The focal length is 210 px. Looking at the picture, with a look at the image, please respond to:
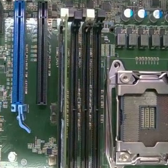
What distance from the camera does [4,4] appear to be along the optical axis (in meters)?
0.190

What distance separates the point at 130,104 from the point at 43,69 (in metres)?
0.083

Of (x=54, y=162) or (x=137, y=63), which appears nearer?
(x=54, y=162)

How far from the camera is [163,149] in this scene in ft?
0.642

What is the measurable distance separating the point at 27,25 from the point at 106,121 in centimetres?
11.1

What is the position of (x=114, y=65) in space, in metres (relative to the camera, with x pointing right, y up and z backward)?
(0.027, 0.016, -0.201)

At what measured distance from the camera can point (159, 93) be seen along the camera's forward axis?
0.644 ft

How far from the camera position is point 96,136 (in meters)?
0.190

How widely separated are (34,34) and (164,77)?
123 mm

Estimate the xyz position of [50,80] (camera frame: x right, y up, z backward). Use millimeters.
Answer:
(-30, 3, -190)

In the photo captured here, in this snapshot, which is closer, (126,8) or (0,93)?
(0,93)

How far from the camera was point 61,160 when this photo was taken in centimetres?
18.4

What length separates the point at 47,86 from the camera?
189 millimetres

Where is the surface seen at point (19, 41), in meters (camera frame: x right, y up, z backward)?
(-0.056, 0.037, -0.183)

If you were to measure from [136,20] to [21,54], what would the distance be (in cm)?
10.8

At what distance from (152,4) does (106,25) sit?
4.7 centimetres

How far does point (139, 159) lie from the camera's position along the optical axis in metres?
0.192

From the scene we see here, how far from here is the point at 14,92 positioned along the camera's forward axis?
176mm

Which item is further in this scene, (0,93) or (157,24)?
(157,24)

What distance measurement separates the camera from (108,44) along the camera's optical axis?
20.1 centimetres

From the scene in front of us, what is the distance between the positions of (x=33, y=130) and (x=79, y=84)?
58 millimetres
